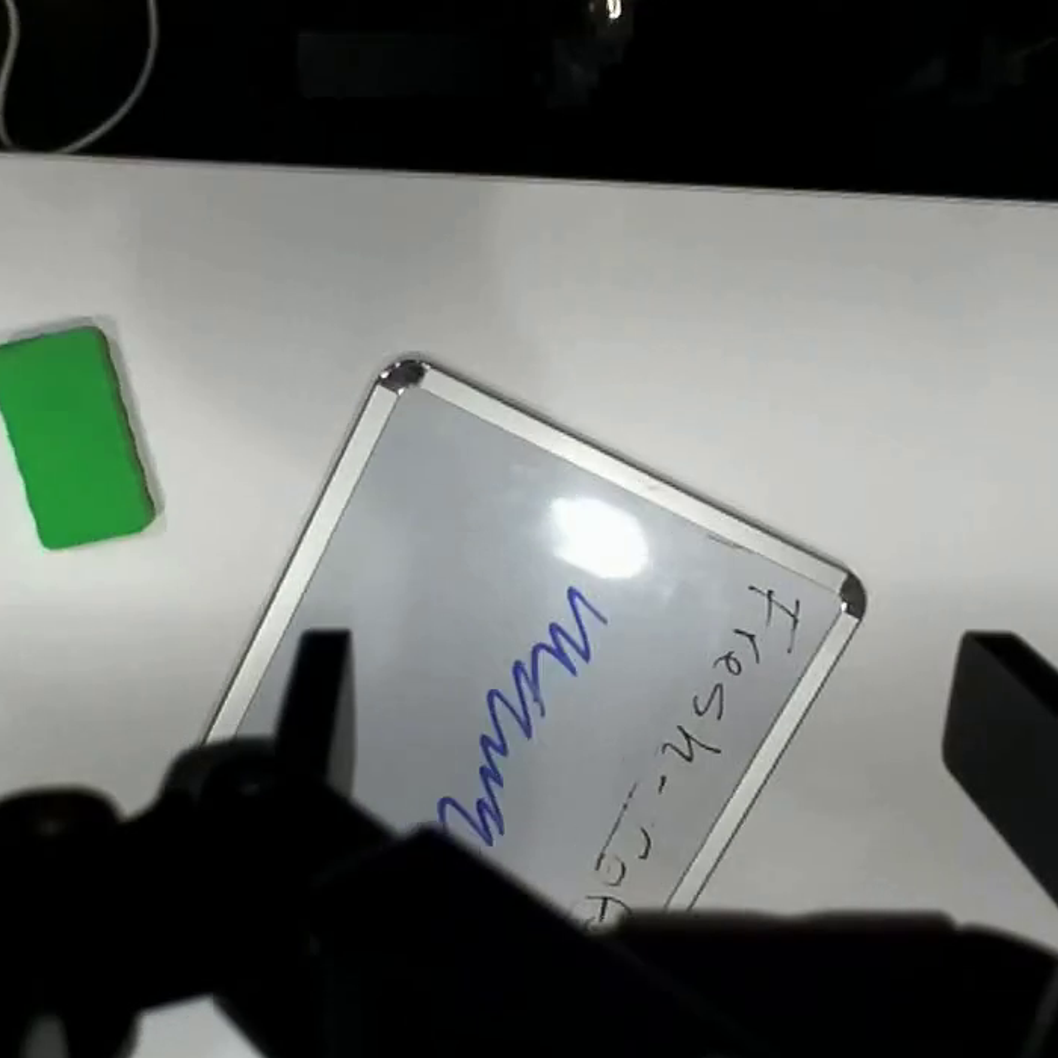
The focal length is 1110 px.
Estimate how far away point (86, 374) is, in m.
0.541
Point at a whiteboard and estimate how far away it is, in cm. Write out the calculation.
Position in the image: (602, 637)
Opposite edges: (301, 541), (771, 770)
Apparent size = sqrt((771 - 301)**2 + (770 - 541)**2) = 523 px
Physical size ~ 28.6 cm
Distance from the camera = focal length * physical size / apparent size = 1110 * 28.6 / 523 = 60.7 cm
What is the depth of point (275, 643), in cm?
58.2
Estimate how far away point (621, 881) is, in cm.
62.1
